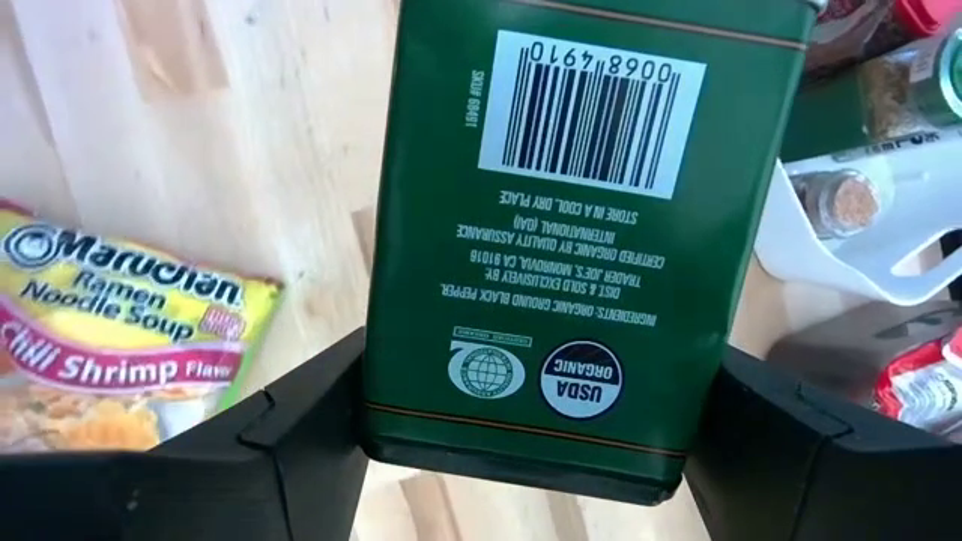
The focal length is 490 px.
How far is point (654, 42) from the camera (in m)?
0.07
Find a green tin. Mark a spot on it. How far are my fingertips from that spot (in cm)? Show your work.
Where the fingertips would meet: pixel (526, 351), depth ≈ 10.9 cm
Green tin: pixel (586, 117), depth ≈ 7.0 cm
Forward = object depth - fingertip depth = 7.0 - 10.9 = -3.9 cm
Right of the fingertips ≈ 0.5 cm
Down from the fingertips ≈ -4.0 cm
Straight-line distance = √(forward² + right² + down²) = √((-3.9)² + 0.5² + (-4.0)²) = 5.6 cm
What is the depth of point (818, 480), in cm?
6.4
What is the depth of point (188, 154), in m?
0.26
